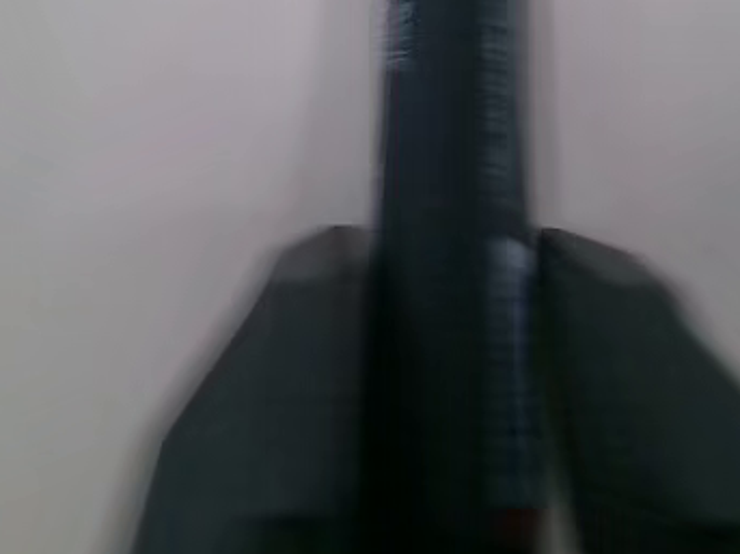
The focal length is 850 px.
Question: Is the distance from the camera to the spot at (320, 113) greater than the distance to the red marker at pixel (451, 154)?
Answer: Yep

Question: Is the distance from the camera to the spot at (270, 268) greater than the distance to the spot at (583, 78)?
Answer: Nope

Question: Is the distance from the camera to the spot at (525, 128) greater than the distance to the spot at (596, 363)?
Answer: Yep

